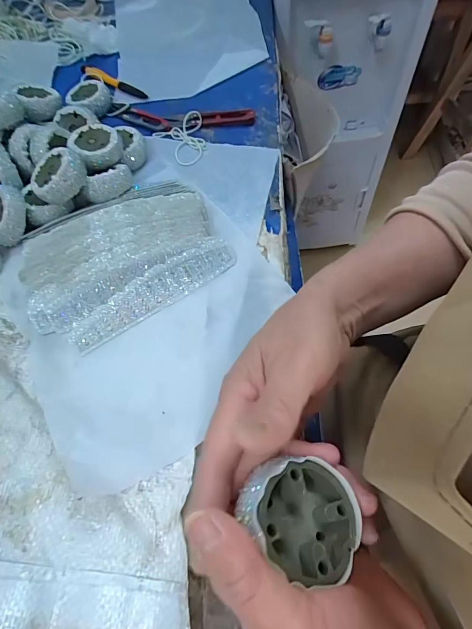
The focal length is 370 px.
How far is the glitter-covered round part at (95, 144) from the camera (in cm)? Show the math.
Edges: (67, 146), (122, 147)
True size parallel to the image plane ≈ 5.7 cm
Apparent size = √((122 − 67)² + (147 − 146)²) = 55 px
Depth = focal length × true size ÷ apparent size = 370 × 5.7 ÷ 55 = 38.3 cm
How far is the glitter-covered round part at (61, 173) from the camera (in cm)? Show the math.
Edges: (76, 155), (42, 200)
True size parallel to the image plane ≈ 5.4 cm
Apparent size = √((76 − 42)² + (200 − 155)²) = 56 px
Depth = focal length × true size ÷ apparent size = 370 × 5.4 ÷ 56 = 35.7 cm
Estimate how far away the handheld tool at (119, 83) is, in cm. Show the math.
Edges: (82, 67), (148, 97)
True size parallel to the image plane ≈ 9.6 cm
Apparent size = √((148 − 82)² + (97 − 67)²) = 72 px
Depth = focal length × true size ÷ apparent size = 370 × 9.6 ÷ 72 = 49.3 cm
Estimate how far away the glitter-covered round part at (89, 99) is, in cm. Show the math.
Edges: (70, 89), (111, 106)
True size parallel to the image plane ≈ 5.5 cm
Apparent size = √((111 − 70)² + (106 − 89)²) = 44 px
Depth = focal length × true size ÷ apparent size = 370 × 5.5 ÷ 44 = 46.2 cm
